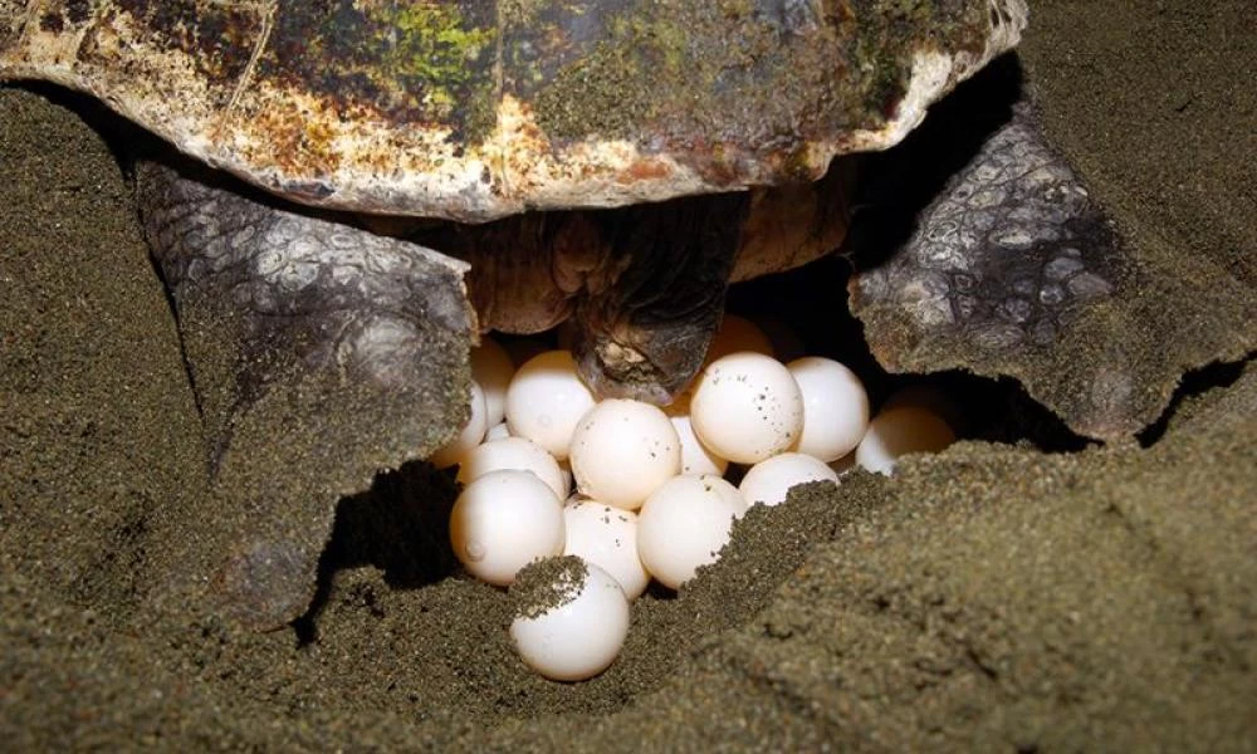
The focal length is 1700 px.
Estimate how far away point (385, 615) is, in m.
0.56
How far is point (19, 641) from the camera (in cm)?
45.5
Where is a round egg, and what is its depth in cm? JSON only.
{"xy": [568, 618], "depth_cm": 55.2}
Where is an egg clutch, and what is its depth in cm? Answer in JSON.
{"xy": [645, 478], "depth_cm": 59.8}
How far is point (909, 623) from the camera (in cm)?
45.5
